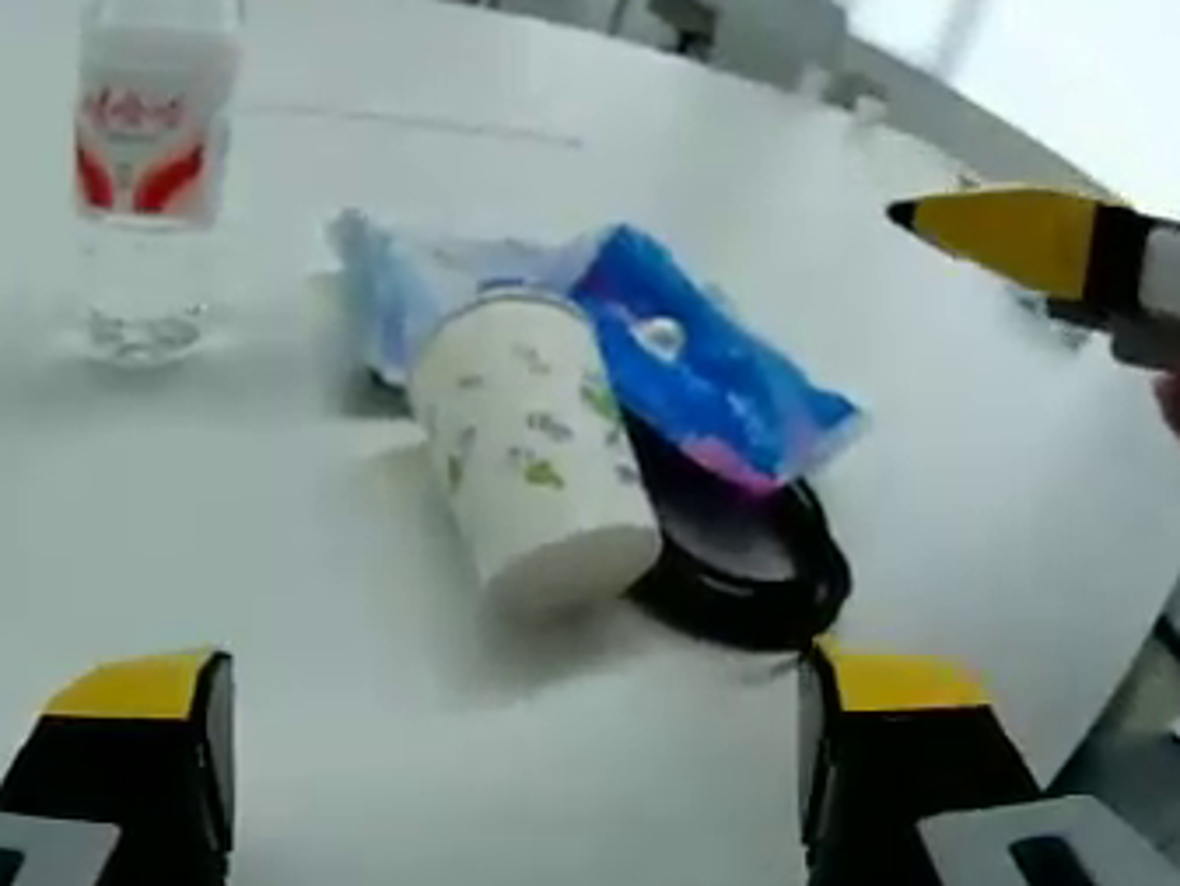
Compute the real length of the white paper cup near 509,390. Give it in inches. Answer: 4 inches.
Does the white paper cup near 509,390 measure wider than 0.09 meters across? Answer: No.
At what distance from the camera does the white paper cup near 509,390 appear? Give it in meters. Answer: 0.21 meters.
